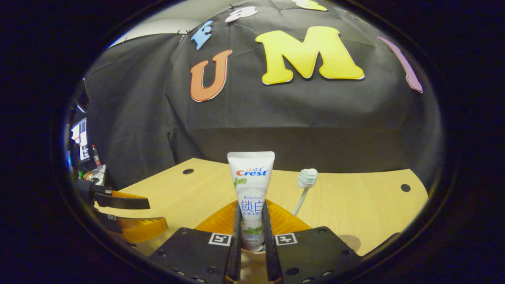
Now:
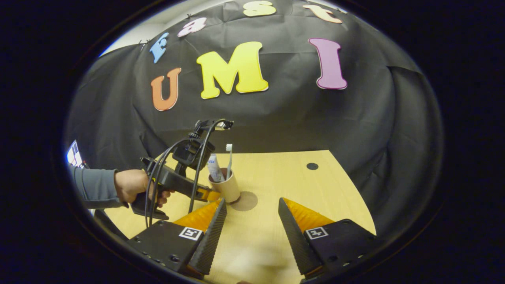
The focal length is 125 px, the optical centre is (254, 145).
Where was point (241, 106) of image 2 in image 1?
[329, 96]
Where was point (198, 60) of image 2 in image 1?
[258, 39]
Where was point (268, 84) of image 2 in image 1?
[363, 71]
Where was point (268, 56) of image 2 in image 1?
[349, 43]
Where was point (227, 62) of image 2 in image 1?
[301, 41]
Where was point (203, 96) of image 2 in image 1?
[265, 80]
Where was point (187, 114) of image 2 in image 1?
[237, 106]
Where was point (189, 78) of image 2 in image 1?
[244, 59]
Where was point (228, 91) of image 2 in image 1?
[307, 75]
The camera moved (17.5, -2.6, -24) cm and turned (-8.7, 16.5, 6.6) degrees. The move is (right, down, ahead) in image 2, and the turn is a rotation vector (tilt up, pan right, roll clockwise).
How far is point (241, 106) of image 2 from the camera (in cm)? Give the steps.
In image 1: (329, 96)
Lens distortion: too large to triangulate
Depth ≈ 57.0 cm
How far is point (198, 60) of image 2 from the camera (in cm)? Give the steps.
In image 1: (258, 39)
Lens distortion: too large to triangulate
Depth ≈ 49.8 cm
